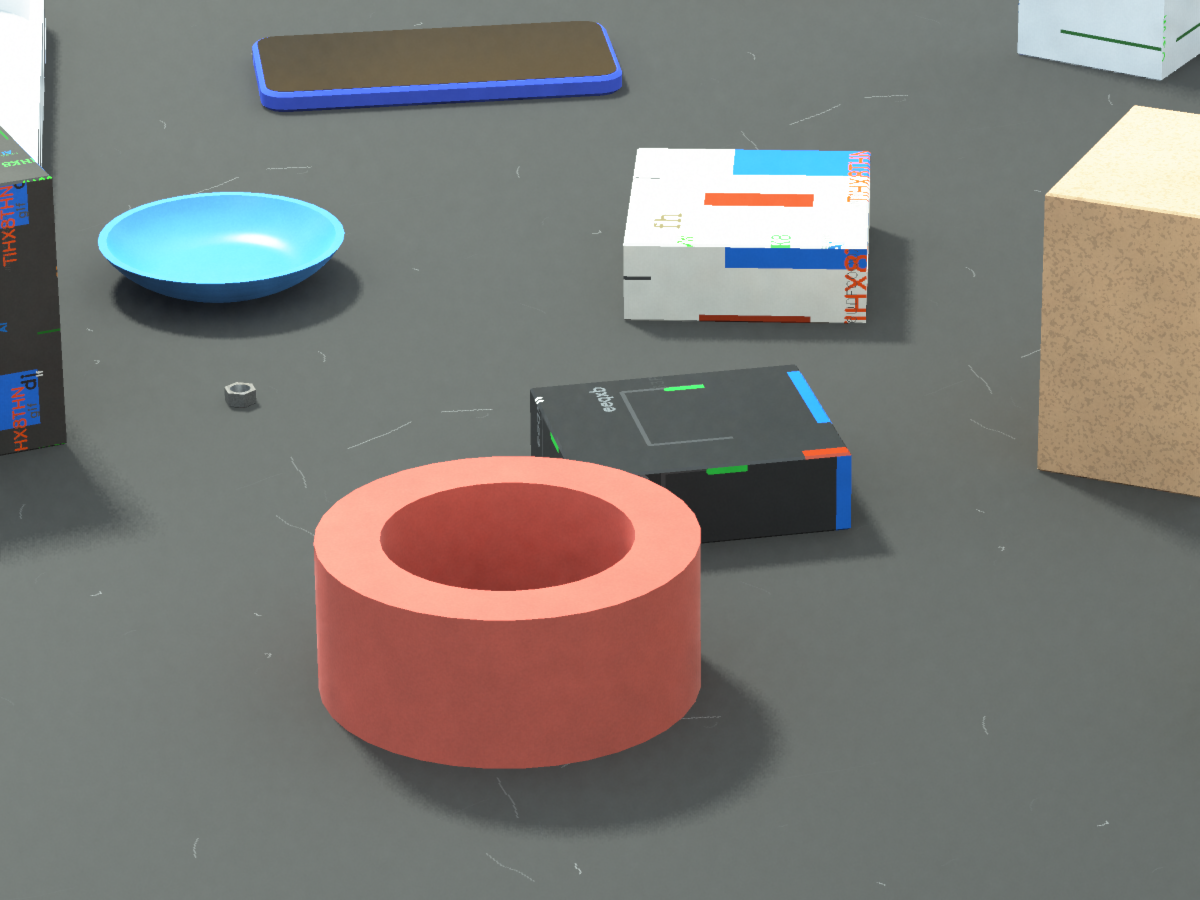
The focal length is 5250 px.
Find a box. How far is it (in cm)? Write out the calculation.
Location: (748, 236)
Opposite edges: (625, 234), (868, 237)
Size in the image = √((868 - 625)² + (237 - 234)²) = 243 px
Real size ≈ 8.5 cm
Distance from the camera = focal length · real size / size in the image = 5250 · 8.5 / 243 = 183.6 cm
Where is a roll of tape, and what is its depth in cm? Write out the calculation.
Location: (508, 648)
Opposite edges: (316, 612), (700, 612)
Size in the image = 700 - 316 = 384 px
Real size ≈ 11.3 cm
Distance from the camera = focal length · real size / size in the image = 5250 · 11.3 / 384 = 154.5 cm
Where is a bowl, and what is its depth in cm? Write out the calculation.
Location: (221, 245)
Opposite edges: (99, 247), (338, 247)
Size in the image = 338 - 99 = 239 px
Real size ≈ 8.5 cm
Distance from the camera = focal length · real size / size in the image = 5250 · 8.5 / 239 = 186.7 cm
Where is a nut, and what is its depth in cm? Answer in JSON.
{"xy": [240, 395], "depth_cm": 176.5}
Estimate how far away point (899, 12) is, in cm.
212.6
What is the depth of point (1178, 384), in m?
1.68
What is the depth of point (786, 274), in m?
1.82
